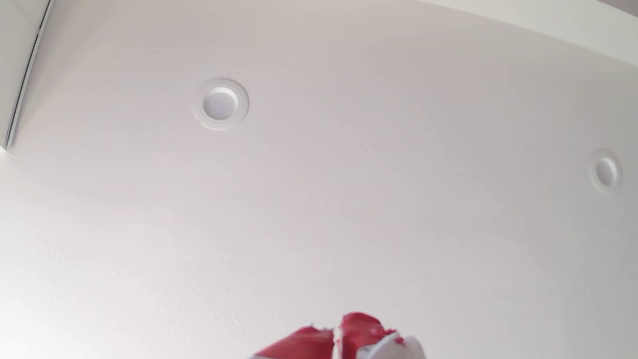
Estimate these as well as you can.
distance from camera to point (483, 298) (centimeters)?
135.3 centimeters
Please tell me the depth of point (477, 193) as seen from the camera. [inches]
55.8 inches
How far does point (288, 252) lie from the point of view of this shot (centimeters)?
132.0 centimeters
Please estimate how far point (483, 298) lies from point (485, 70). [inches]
23.2 inches
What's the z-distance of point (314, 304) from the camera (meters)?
1.297 meters
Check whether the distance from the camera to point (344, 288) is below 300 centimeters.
yes
